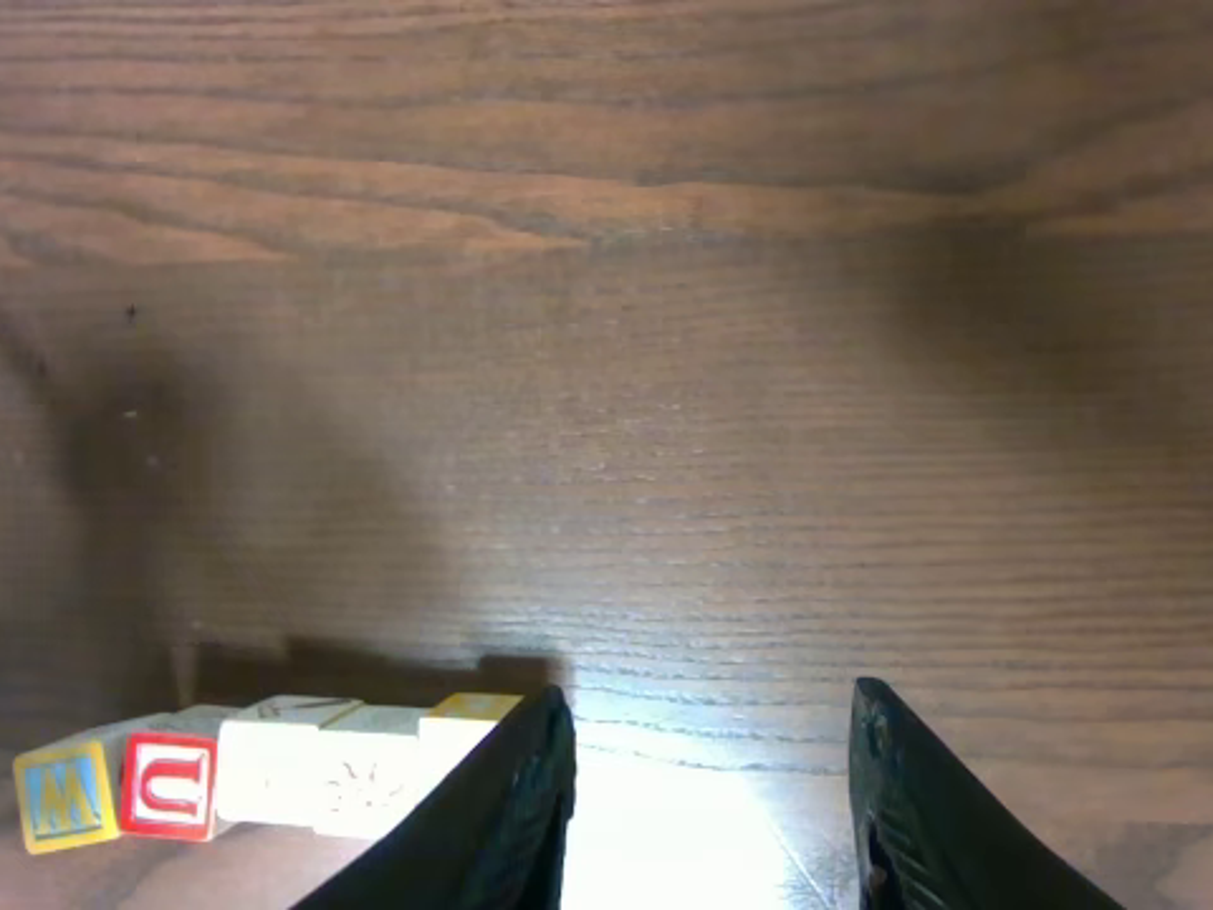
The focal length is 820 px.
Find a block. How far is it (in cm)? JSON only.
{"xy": [266, 792], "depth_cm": 23.7}
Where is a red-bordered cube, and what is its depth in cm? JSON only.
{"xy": [173, 762], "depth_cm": 24.0}
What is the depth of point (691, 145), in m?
0.267
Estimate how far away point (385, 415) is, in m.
0.272
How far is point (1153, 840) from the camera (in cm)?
24.5
